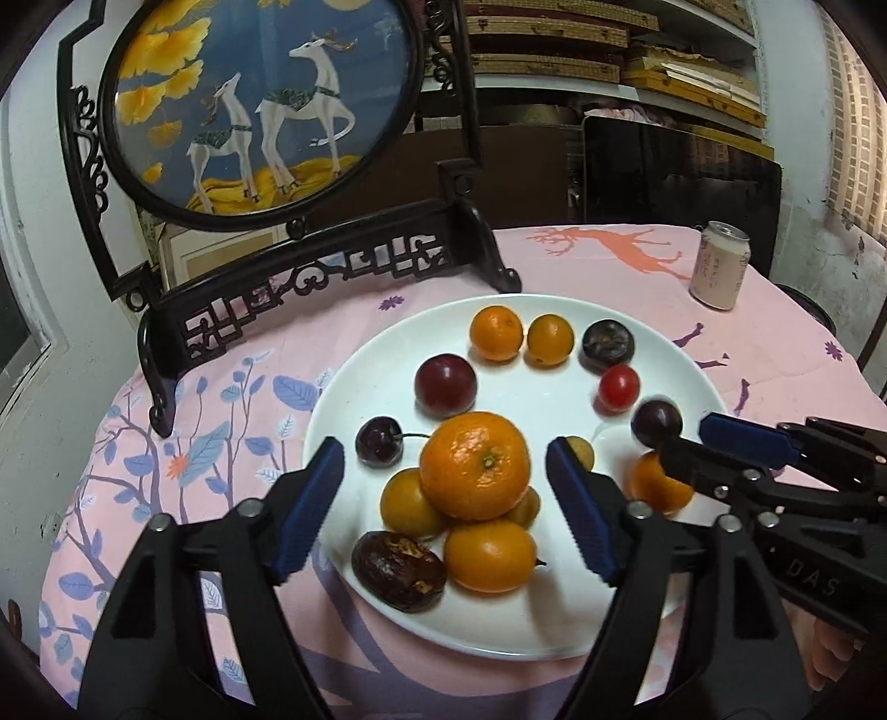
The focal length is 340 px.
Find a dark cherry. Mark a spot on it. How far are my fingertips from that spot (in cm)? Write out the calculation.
Where the fingertips would meet: at (442, 439), depth ≈ 13.1 cm
Dark cherry: at (378, 441), depth ≈ 17.9 cm
Forward = object depth - fingertip depth = 17.9 - 13.1 = 4.8 cm
Right of the fingertips ≈ -3.5 cm
Down from the fingertips ≈ 1.5 cm
Distance = √(forward² + right² + down²) = √(4.8² + (-3.5)² + 1.5²) = 6.1 cm
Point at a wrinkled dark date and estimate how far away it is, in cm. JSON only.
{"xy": [398, 570], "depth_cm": 10.7}
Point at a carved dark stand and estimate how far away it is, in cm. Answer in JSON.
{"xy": [311, 282], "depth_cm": 31.4}
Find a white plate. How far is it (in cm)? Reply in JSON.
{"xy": [355, 381], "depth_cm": 22.3}
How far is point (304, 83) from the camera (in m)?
0.207
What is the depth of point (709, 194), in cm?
90.7
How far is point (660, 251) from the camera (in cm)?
41.0
